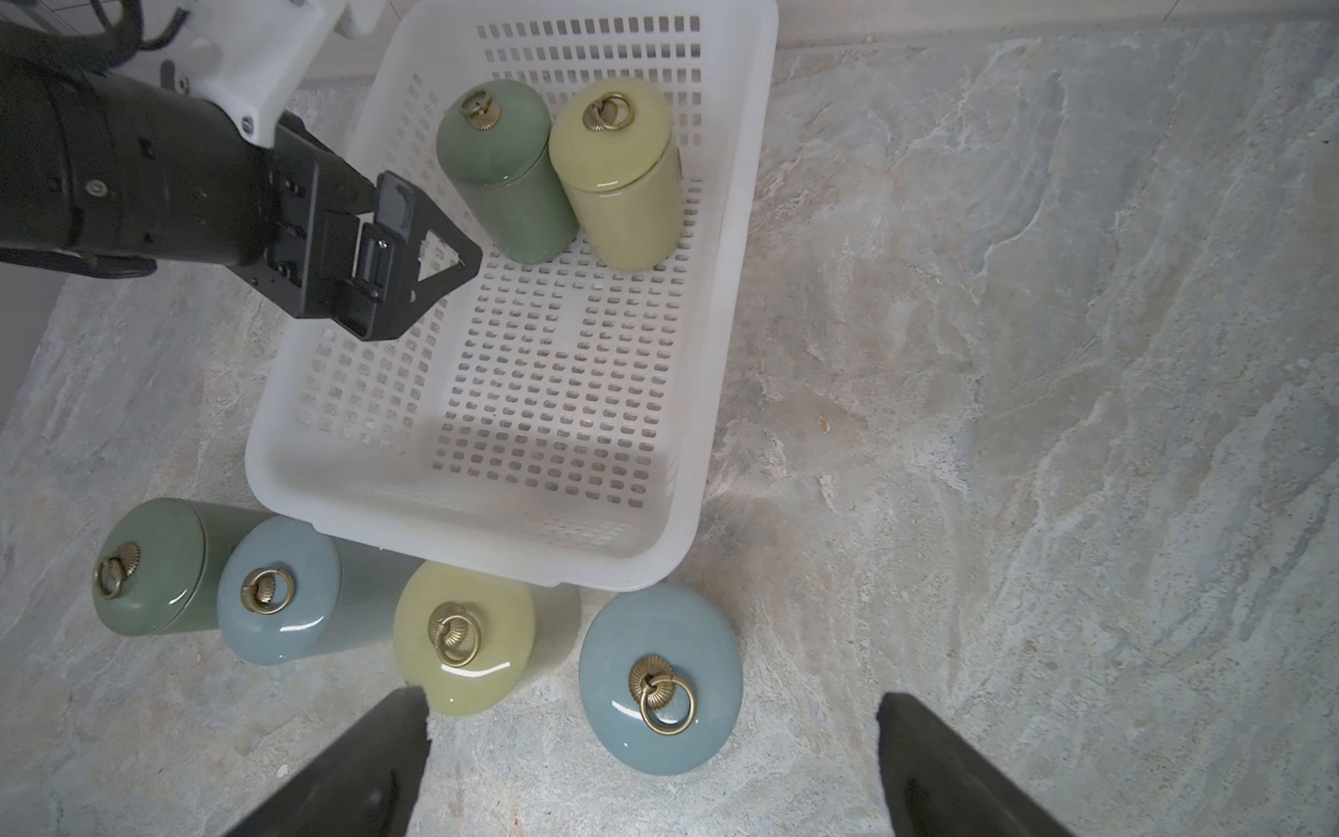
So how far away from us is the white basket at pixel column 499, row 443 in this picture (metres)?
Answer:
approximately 0.364 m
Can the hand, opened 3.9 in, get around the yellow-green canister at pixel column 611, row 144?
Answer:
yep
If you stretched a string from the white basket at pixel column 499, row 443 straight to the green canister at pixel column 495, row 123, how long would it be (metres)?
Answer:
approximately 0.204 m
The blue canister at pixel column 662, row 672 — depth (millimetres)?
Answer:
approximately 215 mm
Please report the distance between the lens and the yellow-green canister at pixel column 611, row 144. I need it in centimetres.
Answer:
approximately 28.7 cm
